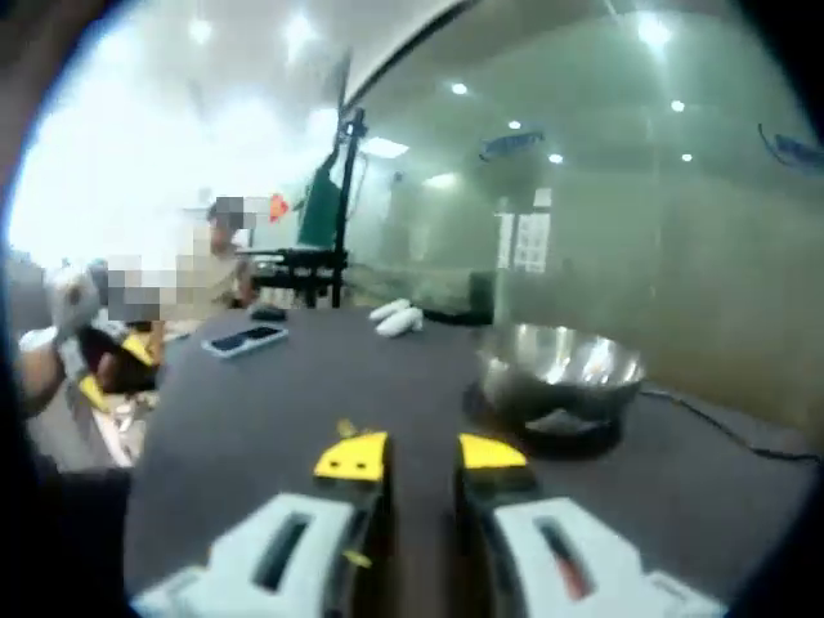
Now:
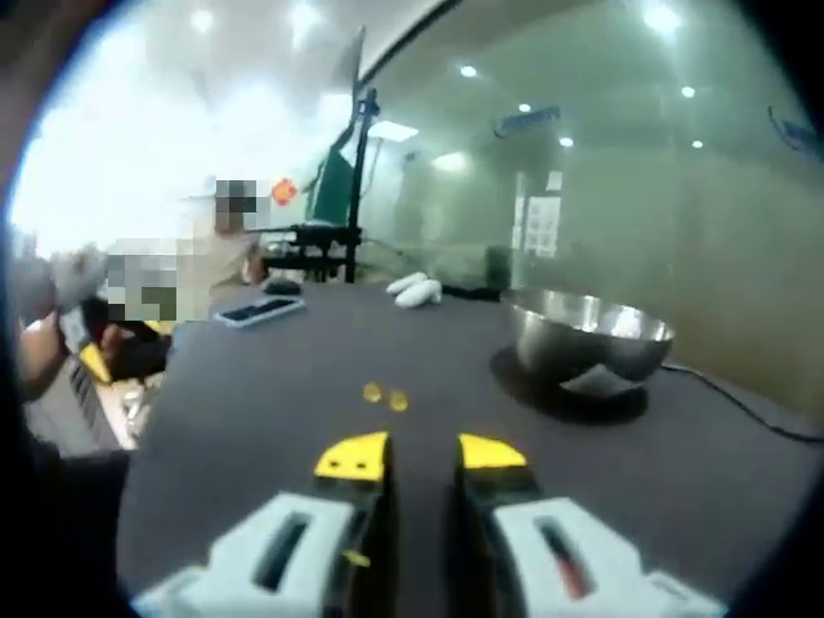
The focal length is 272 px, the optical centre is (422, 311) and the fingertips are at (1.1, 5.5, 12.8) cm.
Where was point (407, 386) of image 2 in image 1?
[385, 419]
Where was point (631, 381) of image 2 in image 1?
[600, 420]
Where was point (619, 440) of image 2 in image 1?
[593, 472]
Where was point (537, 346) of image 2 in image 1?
[502, 391]
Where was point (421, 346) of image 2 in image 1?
[398, 380]
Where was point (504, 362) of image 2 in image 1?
[474, 401]
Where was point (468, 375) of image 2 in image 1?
[444, 407]
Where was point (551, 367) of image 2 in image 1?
[517, 409]
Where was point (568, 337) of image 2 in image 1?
[530, 385]
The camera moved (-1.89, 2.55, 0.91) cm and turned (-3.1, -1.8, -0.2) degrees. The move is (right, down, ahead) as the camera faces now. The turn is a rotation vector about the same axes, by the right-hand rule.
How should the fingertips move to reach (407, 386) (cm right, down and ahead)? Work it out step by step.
Same point in image 1: (385, 419)
Lens distortion: too large to triangulate
Depth by eye ≈ 25.2 cm
Right of the camera ≈ -1.4 cm
Down from the camera ≈ 7.2 cm
Offset = (right, down, depth) - fingertips = (-1.4, 7.2, 25.2) - (1.1, 5.5, 12.8) = (-2.5, 1.7, 12.4) cm
Would closing now pinch that exact spot? no
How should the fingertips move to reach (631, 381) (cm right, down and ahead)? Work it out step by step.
Same point in image 1: (600, 420)
Lens distortion: too large to triangulate
Depth by eye ≈ 17.3 cm
Right of the camera ≈ 17.6 cm
Down from the camera ≈ 5.9 cm
Offset = (right, down, depth) - fingertips = (17.6, 5.9, 17.3) - (1.1, 5.5, 12.8) = (16.5, 0.4, 4.5) cm
Would closing now pinch that exact spot? no
